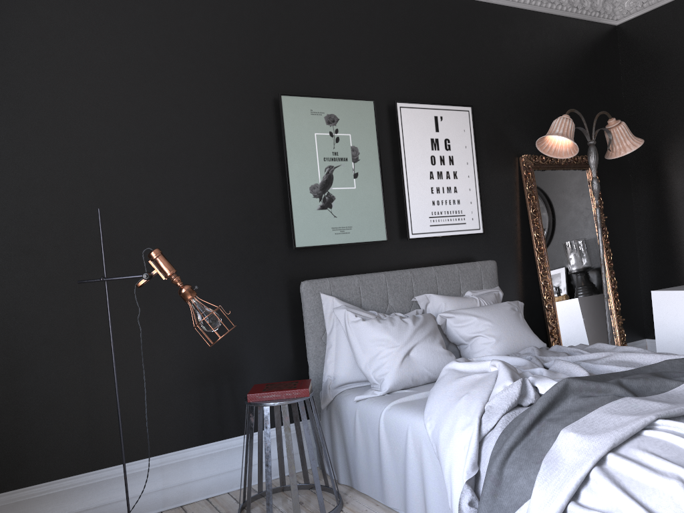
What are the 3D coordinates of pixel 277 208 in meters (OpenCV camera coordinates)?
(-0.44, -0.42, 4.08)

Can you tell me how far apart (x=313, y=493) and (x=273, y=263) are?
1505 millimetres

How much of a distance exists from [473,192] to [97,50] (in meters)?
2.96

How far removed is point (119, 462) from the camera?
3.52 metres

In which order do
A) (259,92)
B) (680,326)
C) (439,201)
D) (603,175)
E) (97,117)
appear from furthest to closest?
(603,175)
(680,326)
(439,201)
(259,92)
(97,117)

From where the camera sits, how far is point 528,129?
5320mm

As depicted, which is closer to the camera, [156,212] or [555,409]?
[555,409]

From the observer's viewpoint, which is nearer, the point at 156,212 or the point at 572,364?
the point at 572,364

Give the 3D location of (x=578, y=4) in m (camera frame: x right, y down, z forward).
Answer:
(2.25, -2.51, 5.64)

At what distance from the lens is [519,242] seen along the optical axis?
5.21 meters

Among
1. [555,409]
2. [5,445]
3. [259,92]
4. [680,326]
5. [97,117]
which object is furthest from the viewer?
[680,326]

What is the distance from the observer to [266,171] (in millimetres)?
4054

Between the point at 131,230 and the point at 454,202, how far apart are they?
99.1 inches

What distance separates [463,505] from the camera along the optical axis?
2.34m

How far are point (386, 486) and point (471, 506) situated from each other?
1.01m

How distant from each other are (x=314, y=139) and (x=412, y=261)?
4.00ft

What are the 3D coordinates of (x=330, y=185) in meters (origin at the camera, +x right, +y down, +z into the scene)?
(-0.08, -0.59, 4.24)

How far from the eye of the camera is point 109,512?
344 cm

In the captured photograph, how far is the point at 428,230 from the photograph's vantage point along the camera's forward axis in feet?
15.3

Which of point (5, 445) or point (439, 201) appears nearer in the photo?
point (5, 445)

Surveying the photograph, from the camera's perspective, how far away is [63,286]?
3405 millimetres

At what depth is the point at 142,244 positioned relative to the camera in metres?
3.63

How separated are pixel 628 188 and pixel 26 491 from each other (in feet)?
18.9
